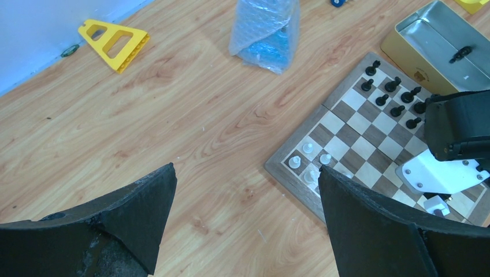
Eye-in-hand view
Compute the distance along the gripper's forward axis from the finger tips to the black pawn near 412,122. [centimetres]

19.3 centimetres.

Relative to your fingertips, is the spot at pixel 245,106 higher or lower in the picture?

Higher.

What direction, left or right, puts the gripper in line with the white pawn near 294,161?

Right.

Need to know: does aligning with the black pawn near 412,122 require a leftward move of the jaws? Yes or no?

No.

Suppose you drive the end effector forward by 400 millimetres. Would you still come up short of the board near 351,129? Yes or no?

No.

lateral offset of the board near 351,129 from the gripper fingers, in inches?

Right by 6.5 inches.

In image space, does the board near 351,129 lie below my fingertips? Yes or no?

No.

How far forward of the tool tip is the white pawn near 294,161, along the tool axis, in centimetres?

13.6 centimetres.

